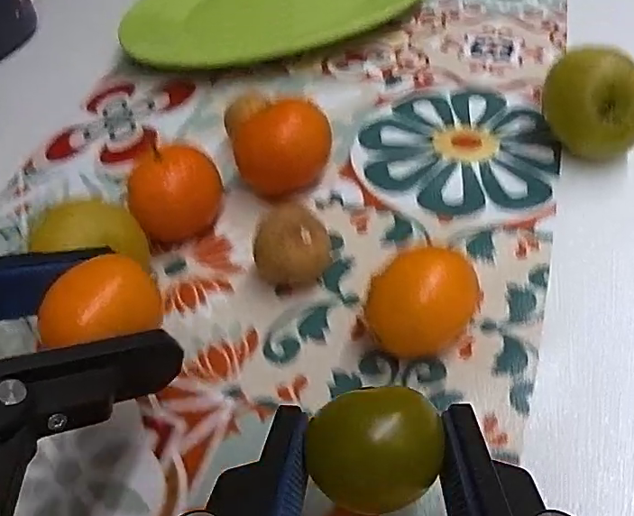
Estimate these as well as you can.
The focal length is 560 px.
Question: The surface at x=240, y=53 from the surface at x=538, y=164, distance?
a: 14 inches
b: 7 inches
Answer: b

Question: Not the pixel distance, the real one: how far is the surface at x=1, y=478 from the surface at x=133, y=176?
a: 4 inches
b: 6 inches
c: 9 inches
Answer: b

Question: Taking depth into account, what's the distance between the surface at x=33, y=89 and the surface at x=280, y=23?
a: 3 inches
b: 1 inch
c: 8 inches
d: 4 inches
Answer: c

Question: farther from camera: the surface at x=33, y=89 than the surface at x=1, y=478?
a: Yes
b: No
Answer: a

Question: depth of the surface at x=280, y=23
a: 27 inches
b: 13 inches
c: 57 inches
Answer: b

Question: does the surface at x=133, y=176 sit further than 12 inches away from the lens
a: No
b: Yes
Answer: a

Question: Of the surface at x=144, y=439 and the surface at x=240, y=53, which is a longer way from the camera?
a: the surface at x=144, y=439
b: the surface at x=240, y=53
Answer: b

